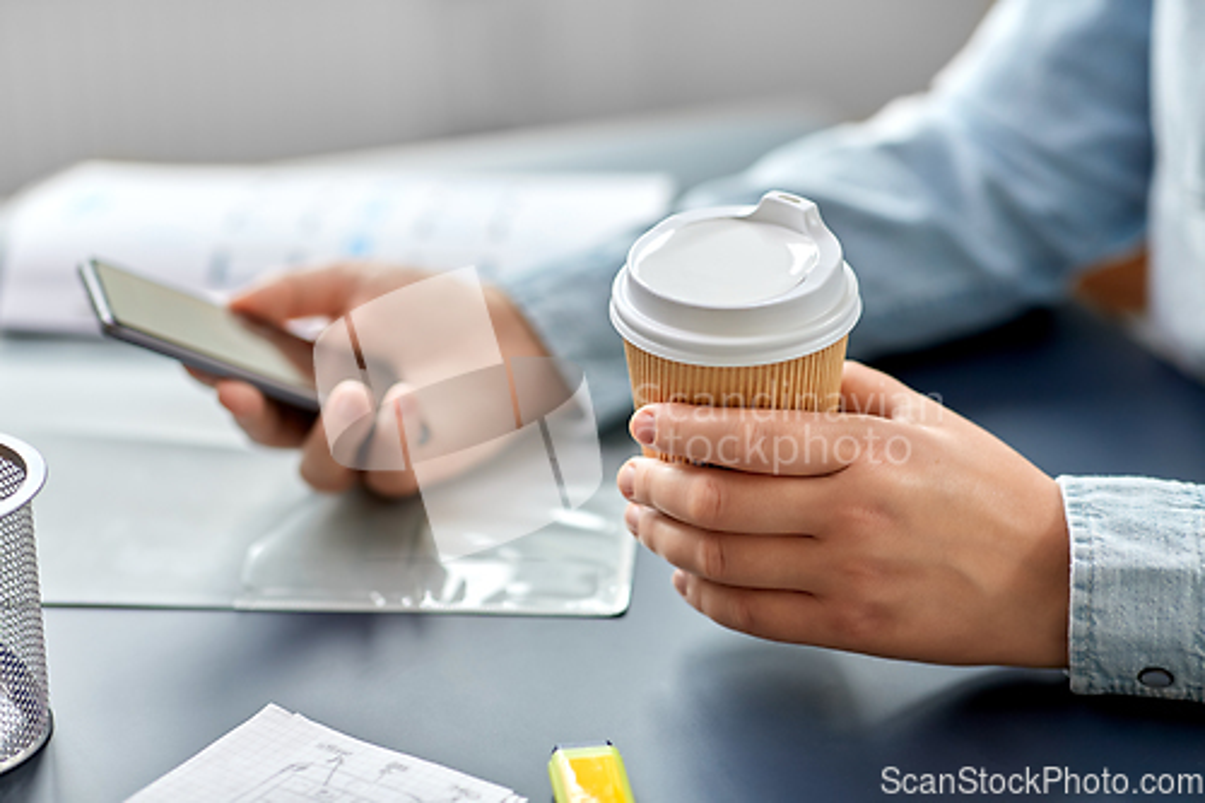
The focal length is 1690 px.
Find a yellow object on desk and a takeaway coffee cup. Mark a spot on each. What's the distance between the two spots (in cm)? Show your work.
Yellow object on desk: pixel (589, 775), depth ≈ 55.2 cm
Takeaway coffee cup: pixel (738, 309), depth ≈ 51.2 cm
Offset in the image plane ≈ 15.7 cm
Depth offset = 55.2 − 51.2 = 4.0 cm
Total distance = √(offset in the image plane² + depth offset²) = √(15.7² + 4.0²) = 16.2 cm
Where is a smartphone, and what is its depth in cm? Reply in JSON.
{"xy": [201, 333], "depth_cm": 70.1}
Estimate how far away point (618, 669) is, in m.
0.62
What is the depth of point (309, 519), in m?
0.72
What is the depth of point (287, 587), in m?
0.67
